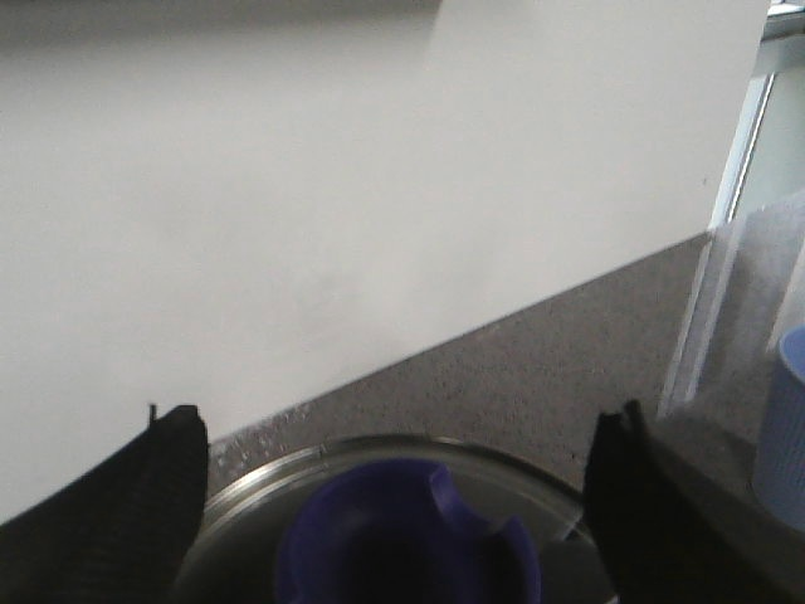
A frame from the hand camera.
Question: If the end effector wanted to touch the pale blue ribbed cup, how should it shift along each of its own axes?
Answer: right: 243 millimeters / down: 190 millimeters / forward: 228 millimeters

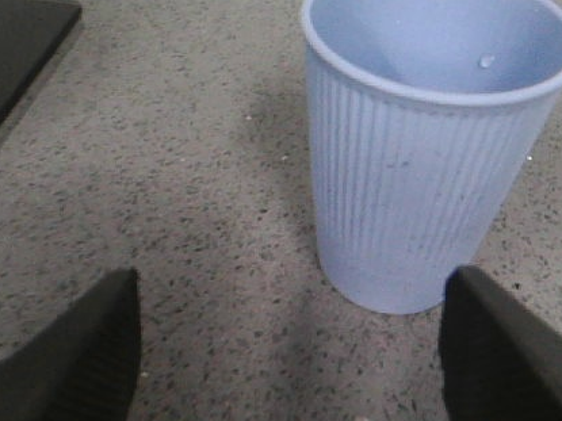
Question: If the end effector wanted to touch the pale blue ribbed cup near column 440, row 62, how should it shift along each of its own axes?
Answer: right: 52 millimeters / up: 12 millimeters / forward: 133 millimeters

